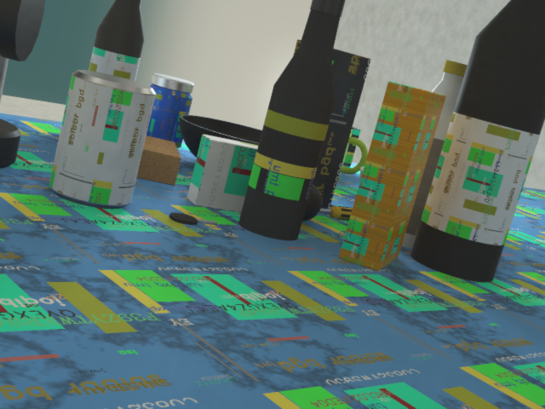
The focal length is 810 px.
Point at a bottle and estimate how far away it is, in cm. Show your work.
Location: (294, 131)
Edges: (267, 108), (327, 124)
Apparent span = sqrt((327 - 267)^2 + (124 - 108)^2) = 62 px
True span ≈ 5.8 cm
Depth = focal length * true span / apparent span = 810 * 5.8 / 62 = 75.8 cm
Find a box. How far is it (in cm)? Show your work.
Location: (221, 173)
Edges: (213, 208), (230, 140)
Apparent span = sqrt((230 - 213)^2 + (208 - 140)^2) = 70 px
True span ≈ 7.1 cm
Depth = focal length * true span / apparent span = 810 * 7.1 / 70 = 82.2 cm
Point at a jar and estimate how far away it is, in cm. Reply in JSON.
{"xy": [169, 106], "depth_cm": 109.8}
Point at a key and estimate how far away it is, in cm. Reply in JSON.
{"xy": [189, 219], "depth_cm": 74.3}
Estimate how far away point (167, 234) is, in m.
0.683
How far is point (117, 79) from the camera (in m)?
0.719
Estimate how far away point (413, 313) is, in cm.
64.1
